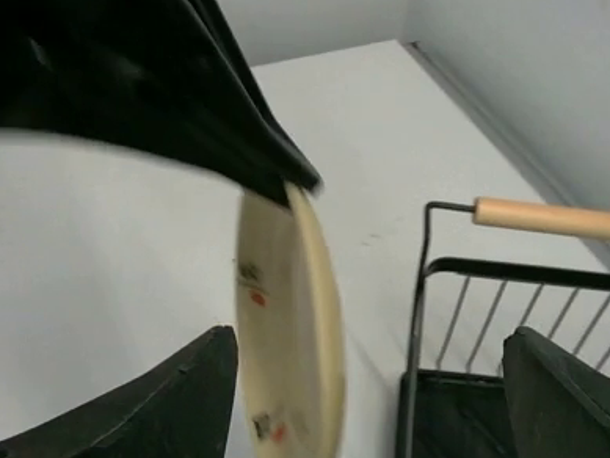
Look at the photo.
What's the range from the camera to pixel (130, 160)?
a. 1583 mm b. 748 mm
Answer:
b
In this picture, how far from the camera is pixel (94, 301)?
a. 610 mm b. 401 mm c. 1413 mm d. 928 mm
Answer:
a
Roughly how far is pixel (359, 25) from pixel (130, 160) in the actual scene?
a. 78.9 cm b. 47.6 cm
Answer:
b
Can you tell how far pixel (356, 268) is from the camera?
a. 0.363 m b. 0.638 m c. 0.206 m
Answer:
b
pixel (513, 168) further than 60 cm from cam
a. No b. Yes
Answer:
b
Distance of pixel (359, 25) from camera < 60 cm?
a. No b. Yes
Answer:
a
